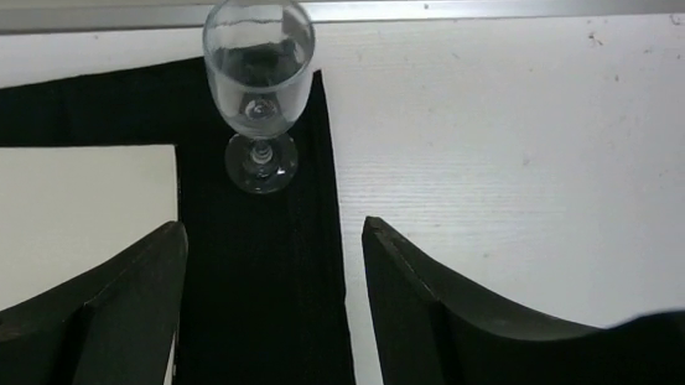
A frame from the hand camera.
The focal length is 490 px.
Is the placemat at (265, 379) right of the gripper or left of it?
Left
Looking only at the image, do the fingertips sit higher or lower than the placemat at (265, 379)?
Higher
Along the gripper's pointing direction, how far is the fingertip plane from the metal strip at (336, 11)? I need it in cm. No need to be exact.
About 33cm
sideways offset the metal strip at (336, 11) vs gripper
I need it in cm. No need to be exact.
5cm right
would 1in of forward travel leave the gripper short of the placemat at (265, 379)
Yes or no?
Yes
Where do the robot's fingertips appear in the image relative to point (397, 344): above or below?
Above
